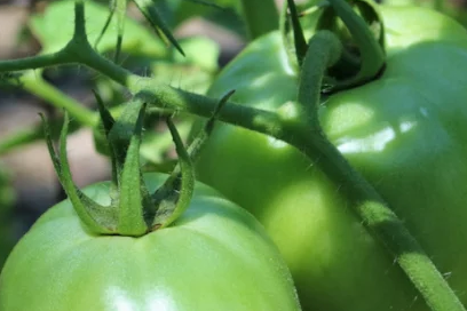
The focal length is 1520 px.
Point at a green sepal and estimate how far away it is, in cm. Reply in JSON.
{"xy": [182, 172], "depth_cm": 30.6}
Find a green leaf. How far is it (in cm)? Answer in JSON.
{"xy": [95, 22], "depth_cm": 44.2}
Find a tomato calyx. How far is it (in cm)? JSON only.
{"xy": [128, 174], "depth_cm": 30.4}
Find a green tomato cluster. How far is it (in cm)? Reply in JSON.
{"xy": [229, 277], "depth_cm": 30.3}
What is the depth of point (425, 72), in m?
0.35
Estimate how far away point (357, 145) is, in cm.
33.9
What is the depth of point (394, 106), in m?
0.34
